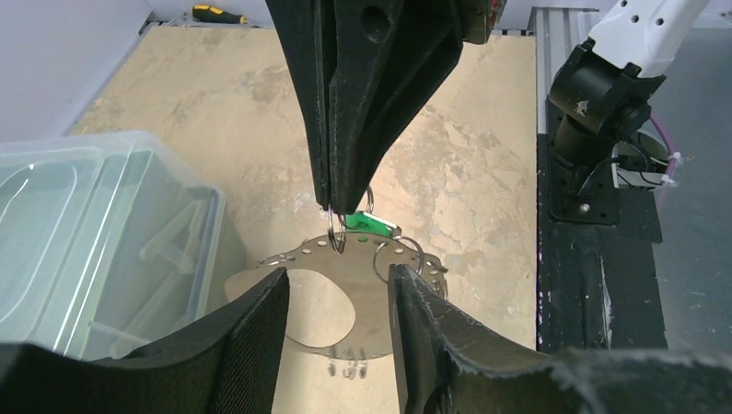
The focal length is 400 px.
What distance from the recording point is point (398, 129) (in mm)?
155

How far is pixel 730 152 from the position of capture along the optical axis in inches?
18.16

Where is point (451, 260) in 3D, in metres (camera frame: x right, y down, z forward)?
(0.095, 0.060, 0.440)

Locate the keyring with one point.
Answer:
(338,282)

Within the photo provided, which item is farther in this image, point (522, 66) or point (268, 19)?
point (268, 19)

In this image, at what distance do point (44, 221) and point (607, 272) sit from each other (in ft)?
1.61

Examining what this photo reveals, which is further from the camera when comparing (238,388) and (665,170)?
(665,170)

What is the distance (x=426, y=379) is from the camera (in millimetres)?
87

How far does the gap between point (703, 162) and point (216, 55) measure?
28.74 inches

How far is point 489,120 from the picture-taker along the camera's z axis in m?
0.54

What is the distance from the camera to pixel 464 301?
1.362ft

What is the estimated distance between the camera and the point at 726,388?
0.03 meters

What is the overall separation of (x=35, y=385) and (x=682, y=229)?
53.3cm

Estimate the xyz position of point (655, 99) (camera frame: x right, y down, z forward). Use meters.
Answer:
(0.382, -0.141, 0.517)

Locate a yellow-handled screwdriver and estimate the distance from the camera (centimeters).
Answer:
(217, 15), 76.1 centimeters

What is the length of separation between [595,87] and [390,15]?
13.45 inches

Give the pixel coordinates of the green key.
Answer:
(371, 224)

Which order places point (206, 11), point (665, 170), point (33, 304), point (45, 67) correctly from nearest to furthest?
point (33, 304)
point (665, 170)
point (45, 67)
point (206, 11)

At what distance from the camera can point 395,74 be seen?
0.13 m

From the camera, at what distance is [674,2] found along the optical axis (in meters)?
0.31
